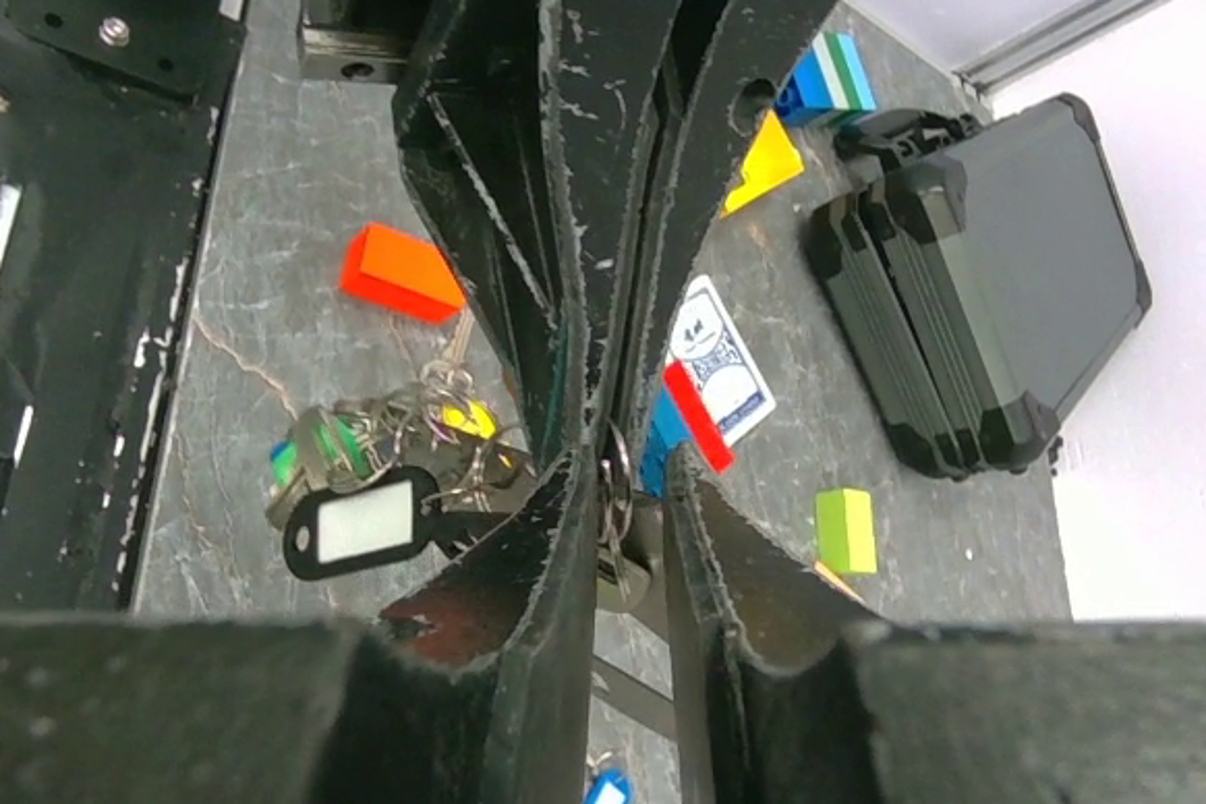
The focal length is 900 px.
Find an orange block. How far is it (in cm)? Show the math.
Pixel: (396, 272)
Endpoints: (394, 310), (418, 241)
Span in pixels = √((418 − 394)² + (310 − 241)²) = 73 px
True span ≈ 3.2 cm
Distance = focal length × true span ÷ span in pixels = 900 × 3.2 ÷ 73 = 39.5 cm
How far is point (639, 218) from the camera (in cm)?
14.3
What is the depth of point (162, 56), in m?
0.37
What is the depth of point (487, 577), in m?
0.09
